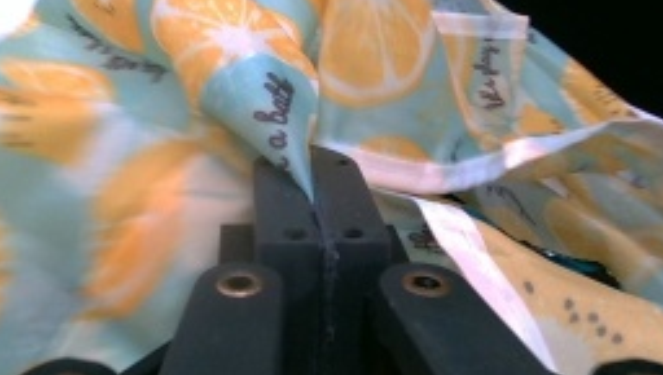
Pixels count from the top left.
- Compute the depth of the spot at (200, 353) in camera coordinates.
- 5.9 centimetres
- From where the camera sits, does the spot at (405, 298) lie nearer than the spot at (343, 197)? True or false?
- true
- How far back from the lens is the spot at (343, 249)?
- 8.1 centimetres
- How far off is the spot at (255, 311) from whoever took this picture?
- 6.7 centimetres
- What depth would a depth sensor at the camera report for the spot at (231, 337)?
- 6.2 centimetres
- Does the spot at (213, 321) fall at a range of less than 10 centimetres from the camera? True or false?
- true
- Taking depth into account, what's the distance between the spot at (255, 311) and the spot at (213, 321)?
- 0.5 centimetres
